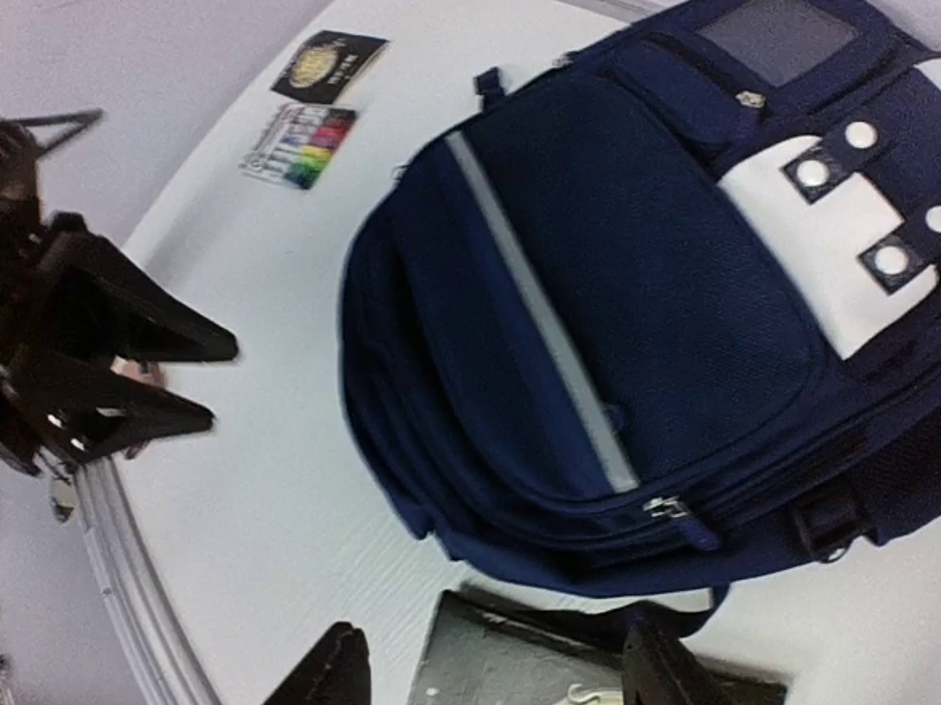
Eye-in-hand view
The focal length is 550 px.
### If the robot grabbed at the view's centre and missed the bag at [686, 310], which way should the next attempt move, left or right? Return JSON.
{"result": "right"}

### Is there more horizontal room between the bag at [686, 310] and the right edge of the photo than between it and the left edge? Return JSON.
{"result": "no"}

